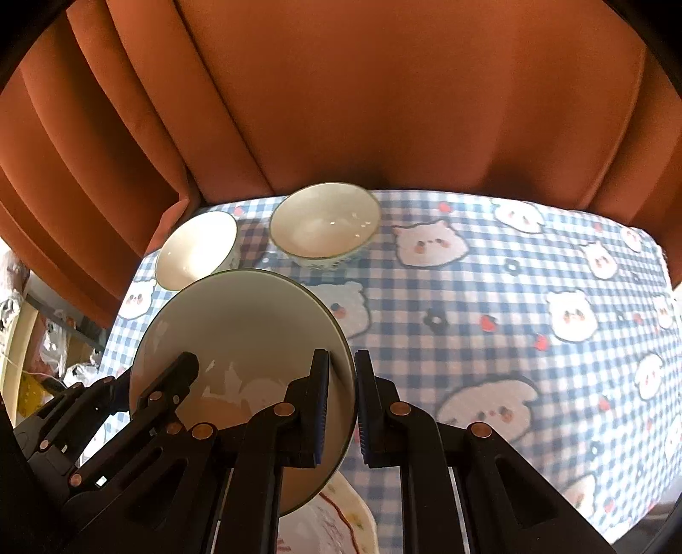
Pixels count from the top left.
In terms of distance from the camera, by what margin does the surface at (x=275, y=216) exceed the surface at (x=351, y=462) (inches)? About 3.1 in.
How far is the surface at (x=412, y=187) to the blue-and-white checked tablecloth @ (x=490, y=341) (inches)? About 10.2 in.
How far into the scene is the surface at (x=412, y=187), counting from the camera (inches)? About 14.9 in.
Give me the range from the camera to the surface at (x=452, y=431). (Unit: inches) About 2.7 in.
Tell me the distance from the viewpoint to the blue-and-white checked tablecloth @ (x=490, y=341). (Unit: inches) About 9.9 in.
i need the depth for the surface at (x=495, y=377)
(Unit: inches) About 9.0 in.
How much distance lies between the surface at (x=452, y=431) and the surface at (x=495, y=377), point to point (inches)? About 8.3 in.
What's the camera depth reading for the surface at (x=186, y=292) (inches)? About 4.9 in.
